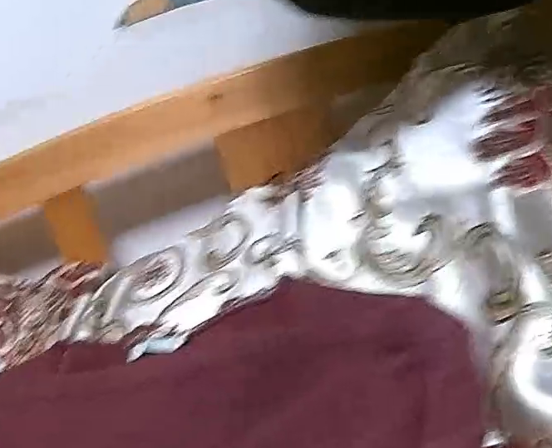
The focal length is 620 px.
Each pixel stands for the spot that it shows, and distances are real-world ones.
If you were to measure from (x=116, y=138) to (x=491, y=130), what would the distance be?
345 mm

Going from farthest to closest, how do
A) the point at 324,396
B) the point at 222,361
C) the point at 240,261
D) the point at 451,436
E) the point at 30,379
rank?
the point at 240,261 → the point at 30,379 → the point at 222,361 → the point at 324,396 → the point at 451,436

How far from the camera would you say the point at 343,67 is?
1.894ft

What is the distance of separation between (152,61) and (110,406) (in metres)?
0.380

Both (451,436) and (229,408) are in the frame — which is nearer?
(451,436)

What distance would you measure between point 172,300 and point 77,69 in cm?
29.3

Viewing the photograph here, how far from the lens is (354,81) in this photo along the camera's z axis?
0.582 m

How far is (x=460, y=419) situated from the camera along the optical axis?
0.910ft

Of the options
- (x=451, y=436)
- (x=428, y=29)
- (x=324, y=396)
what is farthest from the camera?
(x=428, y=29)

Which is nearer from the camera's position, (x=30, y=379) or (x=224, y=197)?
(x=30, y=379)

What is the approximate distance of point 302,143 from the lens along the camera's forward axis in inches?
23.27

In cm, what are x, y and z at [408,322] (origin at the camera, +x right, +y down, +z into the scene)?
(7.3, 5.4, 33.3)

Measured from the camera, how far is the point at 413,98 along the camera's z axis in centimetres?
47.6

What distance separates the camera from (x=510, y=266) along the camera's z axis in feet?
1.017

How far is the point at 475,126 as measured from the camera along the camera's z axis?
39.9 centimetres

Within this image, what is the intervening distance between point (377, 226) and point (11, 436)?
0.294 meters

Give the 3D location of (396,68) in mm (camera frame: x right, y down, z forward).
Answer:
(112, -153, 583)

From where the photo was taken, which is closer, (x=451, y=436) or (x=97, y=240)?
(x=451, y=436)

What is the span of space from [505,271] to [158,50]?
445 mm

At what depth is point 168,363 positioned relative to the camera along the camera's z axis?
0.380 metres

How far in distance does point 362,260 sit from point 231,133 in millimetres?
230

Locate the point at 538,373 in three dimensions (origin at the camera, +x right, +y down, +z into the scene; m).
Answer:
(0.120, 0.067, 0.261)

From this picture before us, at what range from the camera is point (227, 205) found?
0.616 meters
